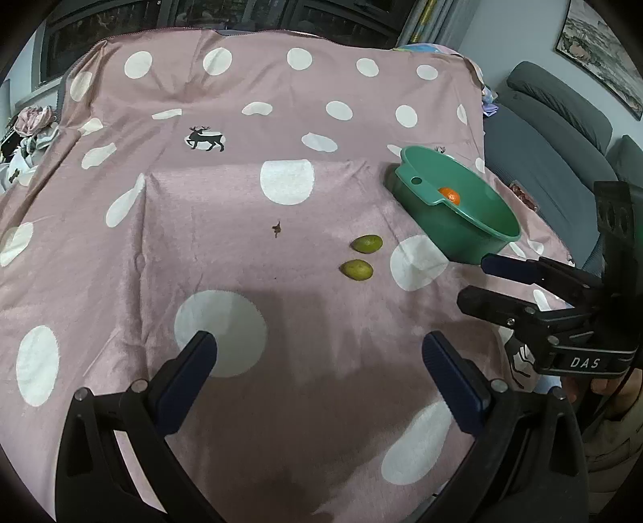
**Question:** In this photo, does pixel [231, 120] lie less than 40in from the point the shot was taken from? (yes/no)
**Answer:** yes

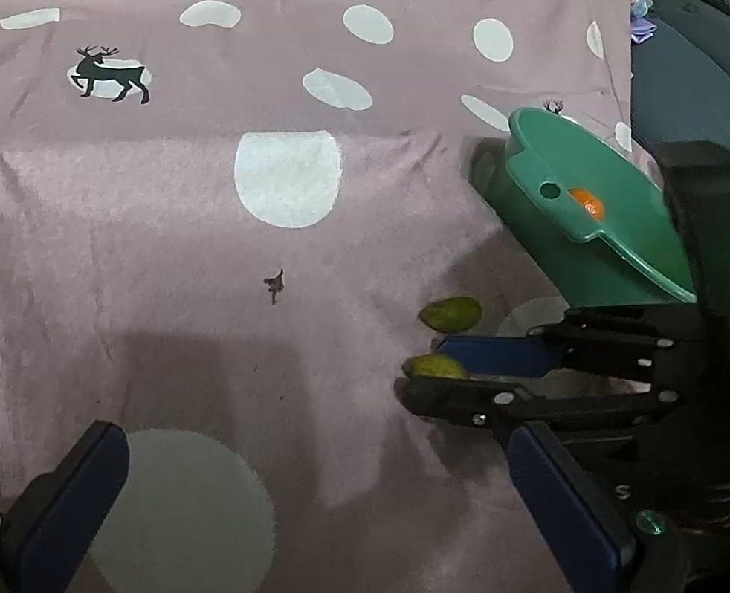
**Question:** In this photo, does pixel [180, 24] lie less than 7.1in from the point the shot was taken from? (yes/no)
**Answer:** no

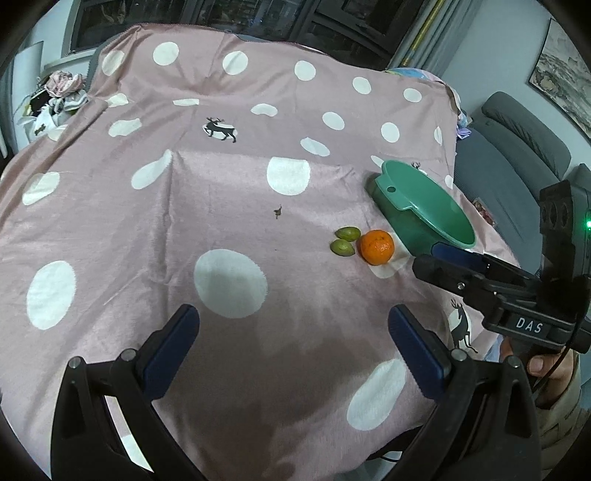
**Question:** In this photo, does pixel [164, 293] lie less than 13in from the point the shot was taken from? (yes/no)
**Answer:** yes

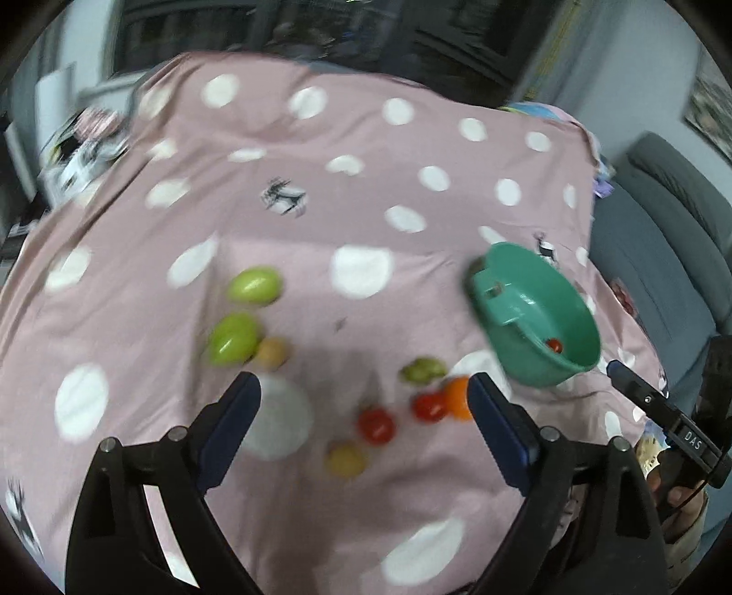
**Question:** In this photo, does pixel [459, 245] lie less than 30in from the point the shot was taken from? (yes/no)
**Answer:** yes

